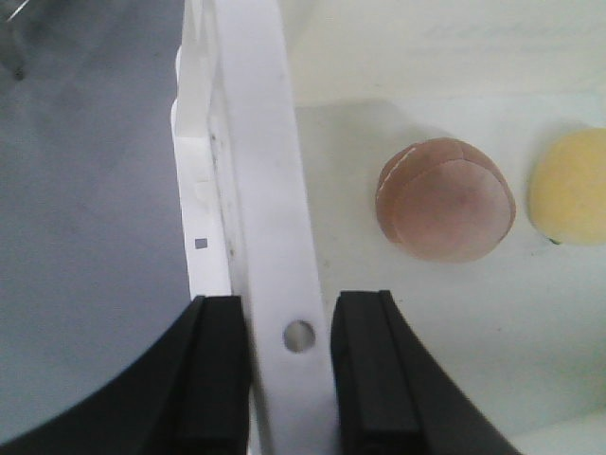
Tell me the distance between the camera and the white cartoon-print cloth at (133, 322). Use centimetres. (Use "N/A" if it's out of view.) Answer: N/A
camera to the box at (266, 190) distance pls
Use centimetres. (Use "N/A" if it's out of view.) Answer: The camera is separated from the box at (266, 190) by 9.2 cm.
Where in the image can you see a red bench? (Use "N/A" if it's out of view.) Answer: N/A
